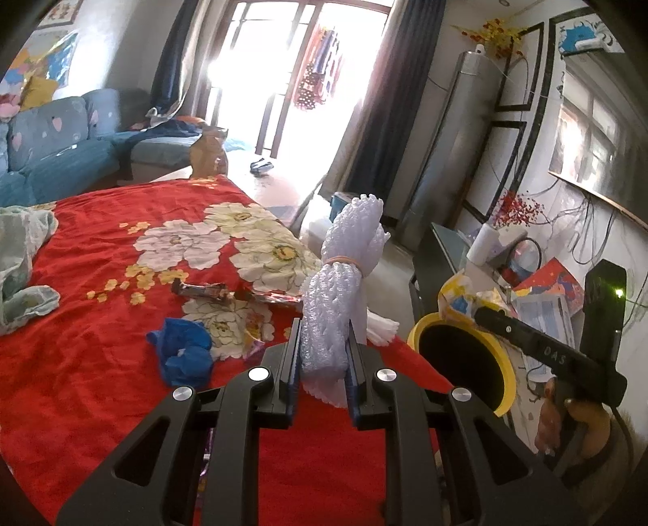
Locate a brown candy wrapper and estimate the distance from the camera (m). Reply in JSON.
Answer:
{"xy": [203, 290], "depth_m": 0.280}

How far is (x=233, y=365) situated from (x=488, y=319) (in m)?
0.25

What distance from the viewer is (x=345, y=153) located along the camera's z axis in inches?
76.75

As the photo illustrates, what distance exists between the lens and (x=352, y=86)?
2.23 meters

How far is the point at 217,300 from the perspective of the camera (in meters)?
0.29

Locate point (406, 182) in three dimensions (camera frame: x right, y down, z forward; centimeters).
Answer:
(73.4, -73.5, 202.1)

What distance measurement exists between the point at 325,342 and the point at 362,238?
2.67 inches

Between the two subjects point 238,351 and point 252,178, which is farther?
point 252,178

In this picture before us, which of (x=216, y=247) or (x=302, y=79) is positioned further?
(x=302, y=79)

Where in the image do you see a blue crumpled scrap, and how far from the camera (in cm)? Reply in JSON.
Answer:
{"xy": [184, 356], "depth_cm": 19.5}

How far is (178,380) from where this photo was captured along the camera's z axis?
0.18 metres

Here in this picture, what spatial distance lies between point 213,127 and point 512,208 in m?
1.42

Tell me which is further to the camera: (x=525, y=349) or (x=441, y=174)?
(x=441, y=174)

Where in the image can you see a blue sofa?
(49,149)

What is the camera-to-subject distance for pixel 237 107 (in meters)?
2.16

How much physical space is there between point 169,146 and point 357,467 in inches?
76.78

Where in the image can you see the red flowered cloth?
(101,251)

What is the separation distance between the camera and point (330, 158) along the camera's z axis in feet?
6.83

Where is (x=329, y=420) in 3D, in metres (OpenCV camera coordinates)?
(0.006, 0.148, 0.205)

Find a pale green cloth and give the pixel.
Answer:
(20,259)

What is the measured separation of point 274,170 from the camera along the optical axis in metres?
1.38

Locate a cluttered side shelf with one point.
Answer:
[539, 291]

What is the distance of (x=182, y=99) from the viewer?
1.80m
